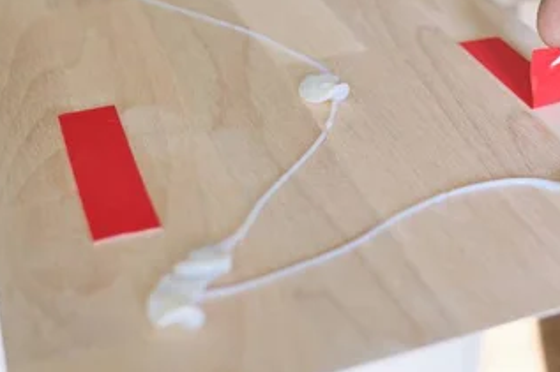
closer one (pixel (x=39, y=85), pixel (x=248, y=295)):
Pixel (x=248, y=295).
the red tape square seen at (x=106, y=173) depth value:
0.522 m.
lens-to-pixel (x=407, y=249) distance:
0.491 m.
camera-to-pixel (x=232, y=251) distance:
0.487 m.
